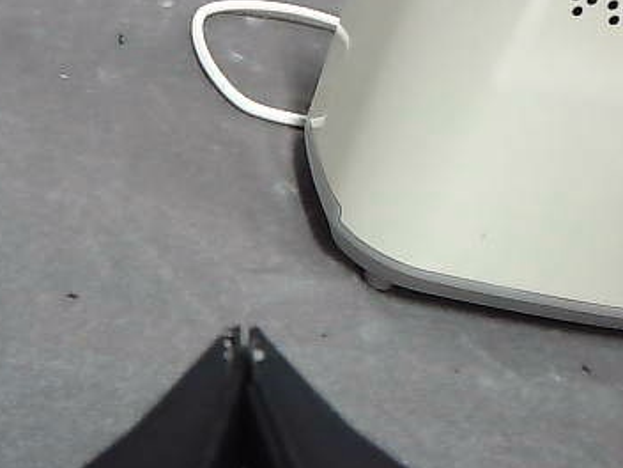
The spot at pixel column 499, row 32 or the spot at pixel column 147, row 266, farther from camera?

spot at pixel column 147, row 266

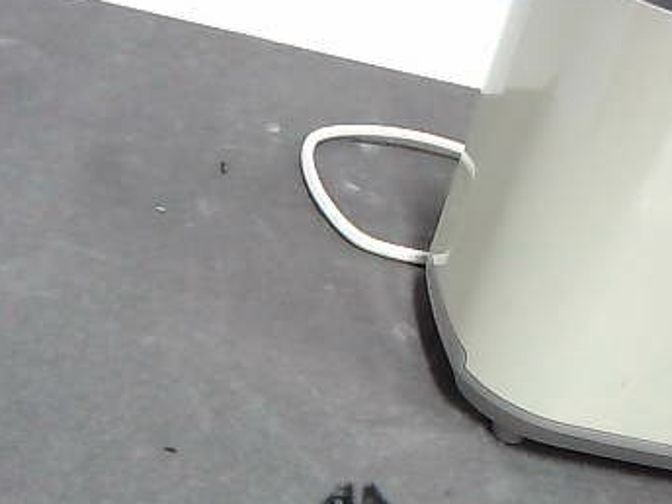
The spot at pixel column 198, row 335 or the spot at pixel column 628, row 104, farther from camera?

spot at pixel column 198, row 335

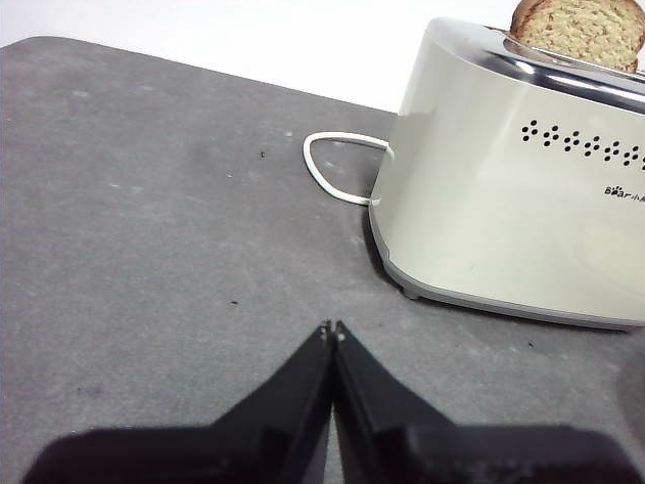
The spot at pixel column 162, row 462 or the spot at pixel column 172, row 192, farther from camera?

spot at pixel column 172, row 192

